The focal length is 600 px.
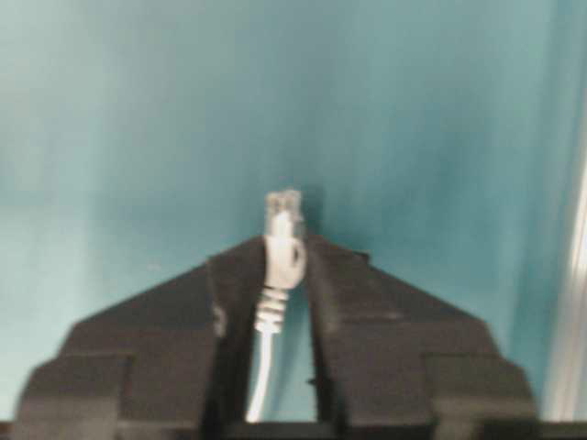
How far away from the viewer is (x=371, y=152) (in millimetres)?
171

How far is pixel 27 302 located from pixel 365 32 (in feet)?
0.420

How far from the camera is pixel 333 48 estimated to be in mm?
170

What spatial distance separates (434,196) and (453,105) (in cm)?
2.6

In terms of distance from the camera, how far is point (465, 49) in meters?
0.168

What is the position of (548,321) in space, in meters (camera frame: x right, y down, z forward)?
(0.074, 0.027, 0.170)

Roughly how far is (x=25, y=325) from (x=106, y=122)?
0.217ft

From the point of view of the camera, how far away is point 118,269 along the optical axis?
17.8cm

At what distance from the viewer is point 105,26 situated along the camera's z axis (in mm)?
174

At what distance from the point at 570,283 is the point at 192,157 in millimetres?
112

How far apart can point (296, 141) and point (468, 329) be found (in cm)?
10.0

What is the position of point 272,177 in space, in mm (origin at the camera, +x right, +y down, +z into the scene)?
(-5, -15, 174)

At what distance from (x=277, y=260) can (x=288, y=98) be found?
0.048 meters

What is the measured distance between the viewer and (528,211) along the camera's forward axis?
6.65 inches

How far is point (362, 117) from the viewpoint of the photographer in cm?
17.1

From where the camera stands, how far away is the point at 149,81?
0.174m

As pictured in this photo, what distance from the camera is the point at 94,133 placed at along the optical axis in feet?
0.578

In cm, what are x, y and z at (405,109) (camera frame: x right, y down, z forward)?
(3.3, -3.4, 17.0)
